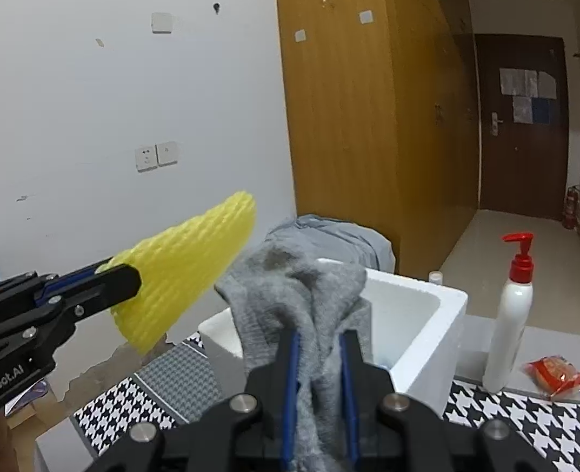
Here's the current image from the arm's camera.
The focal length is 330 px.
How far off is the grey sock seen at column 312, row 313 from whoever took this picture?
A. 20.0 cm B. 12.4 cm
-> B
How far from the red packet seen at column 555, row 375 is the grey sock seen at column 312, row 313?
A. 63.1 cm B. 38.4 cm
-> B
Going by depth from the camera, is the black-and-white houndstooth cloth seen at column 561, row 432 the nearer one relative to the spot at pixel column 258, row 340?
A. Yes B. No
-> B
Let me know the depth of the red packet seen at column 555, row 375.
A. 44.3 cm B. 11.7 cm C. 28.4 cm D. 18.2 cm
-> C
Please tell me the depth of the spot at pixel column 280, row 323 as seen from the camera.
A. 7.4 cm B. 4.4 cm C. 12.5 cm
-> C
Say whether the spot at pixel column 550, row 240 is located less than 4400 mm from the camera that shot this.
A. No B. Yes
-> B
